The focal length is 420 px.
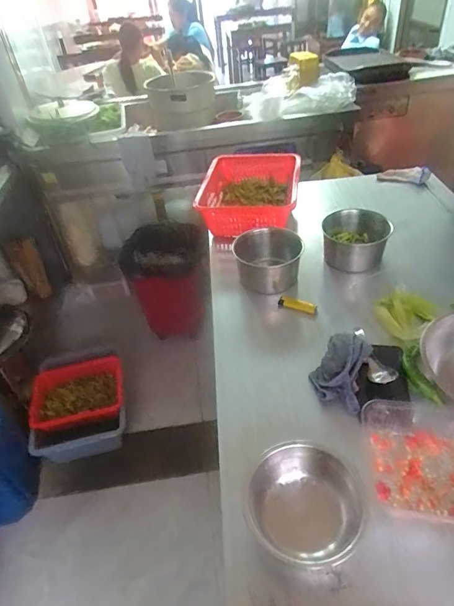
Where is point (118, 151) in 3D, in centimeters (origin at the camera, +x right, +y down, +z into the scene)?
(-39.3, -54.5, 150.0)

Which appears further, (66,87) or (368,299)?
(66,87)

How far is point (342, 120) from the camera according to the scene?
1.642 metres

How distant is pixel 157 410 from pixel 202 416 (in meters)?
0.191

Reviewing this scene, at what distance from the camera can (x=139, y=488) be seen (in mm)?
1375

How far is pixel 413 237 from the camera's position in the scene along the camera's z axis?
1.123 m

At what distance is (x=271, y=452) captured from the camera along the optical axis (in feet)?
1.865

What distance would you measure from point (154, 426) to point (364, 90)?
158.3 centimetres

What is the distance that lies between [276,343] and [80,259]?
4.564 feet

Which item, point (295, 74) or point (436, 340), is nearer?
point (436, 340)

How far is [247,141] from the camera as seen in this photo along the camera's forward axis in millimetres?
1607

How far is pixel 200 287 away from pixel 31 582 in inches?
46.78

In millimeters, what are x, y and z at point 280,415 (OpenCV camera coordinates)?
(89, 189, 697)

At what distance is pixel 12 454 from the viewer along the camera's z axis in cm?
134.4

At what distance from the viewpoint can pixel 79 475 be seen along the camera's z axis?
1.413 metres

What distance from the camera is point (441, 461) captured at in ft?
1.905

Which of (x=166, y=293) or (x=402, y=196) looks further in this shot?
(x=166, y=293)

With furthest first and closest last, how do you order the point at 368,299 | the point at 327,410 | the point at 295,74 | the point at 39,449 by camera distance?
the point at 295,74
the point at 39,449
the point at 368,299
the point at 327,410

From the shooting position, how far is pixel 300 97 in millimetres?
1712

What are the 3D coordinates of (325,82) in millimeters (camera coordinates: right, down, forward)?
(408, -906, 1713)

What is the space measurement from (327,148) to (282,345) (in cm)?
116.7

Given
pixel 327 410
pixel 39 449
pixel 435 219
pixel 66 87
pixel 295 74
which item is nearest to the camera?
pixel 327 410

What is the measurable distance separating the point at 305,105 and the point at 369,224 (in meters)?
1.046
